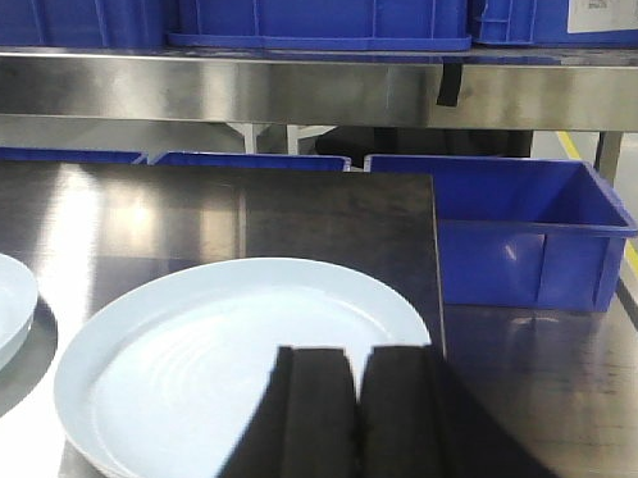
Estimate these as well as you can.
Pick the farther one: the spot at pixel x=481, y=185 or the spot at pixel x=299, y=255. Answer: spot at pixel x=481, y=185
Distance between the spot at pixel x=388, y=76 and the spot at pixel x=299, y=255 please
In inches, please. Just the number. Answer: 8.0
The spot at pixel x=413, y=226 or the spot at pixel x=563, y=422, which one's closer? Answer: spot at pixel x=413, y=226
How big is the depth gap between the spot at pixel x=591, y=272 and the spot at pixel x=273, y=460 (inches)? Just the number. Answer: 38.7
distance the spot at pixel x=563, y=422 and the spot at pixel x=481, y=185
In inches, please. Just the number. Answer: 20.0
What's the camera's distance to the spot at pixel x=388, y=76 (inches)? Just the number. Answer: 21.4
Length of the straight line joining the spot at pixel x=591, y=272 and the spot at pixel x=273, y=460 (inches)? Just the number. Answer: 43.0
